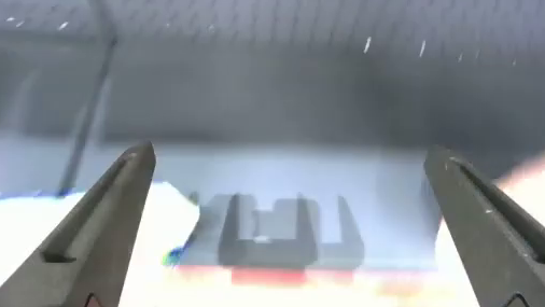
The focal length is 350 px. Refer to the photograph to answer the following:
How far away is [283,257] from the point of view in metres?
0.338

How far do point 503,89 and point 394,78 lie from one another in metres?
0.137

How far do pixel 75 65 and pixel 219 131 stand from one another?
0.208 m

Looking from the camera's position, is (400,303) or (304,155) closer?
(400,303)

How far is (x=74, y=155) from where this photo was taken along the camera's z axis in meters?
0.387

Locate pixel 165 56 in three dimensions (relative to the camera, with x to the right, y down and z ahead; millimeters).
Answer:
(-138, -124, 458)

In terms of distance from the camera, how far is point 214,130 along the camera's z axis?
16.08 inches

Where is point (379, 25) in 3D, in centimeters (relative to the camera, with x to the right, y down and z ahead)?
(13.0, -15.6, 44.3)

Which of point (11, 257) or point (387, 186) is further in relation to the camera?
point (387, 186)

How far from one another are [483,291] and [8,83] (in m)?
0.515

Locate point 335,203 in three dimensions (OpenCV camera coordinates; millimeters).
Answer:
(65, 52, 372)

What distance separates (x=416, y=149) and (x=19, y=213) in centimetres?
38.6

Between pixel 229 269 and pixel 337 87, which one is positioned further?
pixel 337 87

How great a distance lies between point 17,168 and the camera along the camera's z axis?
373mm

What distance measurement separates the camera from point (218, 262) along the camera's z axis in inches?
13.09

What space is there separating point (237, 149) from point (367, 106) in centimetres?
16.7

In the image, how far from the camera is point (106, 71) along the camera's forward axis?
0.443 m

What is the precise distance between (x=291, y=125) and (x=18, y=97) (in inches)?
12.78

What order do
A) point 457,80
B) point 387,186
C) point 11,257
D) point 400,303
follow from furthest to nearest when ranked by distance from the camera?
1. point 457,80
2. point 387,186
3. point 400,303
4. point 11,257

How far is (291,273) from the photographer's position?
0.331 meters

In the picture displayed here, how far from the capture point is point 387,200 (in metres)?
0.377

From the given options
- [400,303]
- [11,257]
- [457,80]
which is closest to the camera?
[11,257]

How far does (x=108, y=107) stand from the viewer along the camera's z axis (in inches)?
16.46
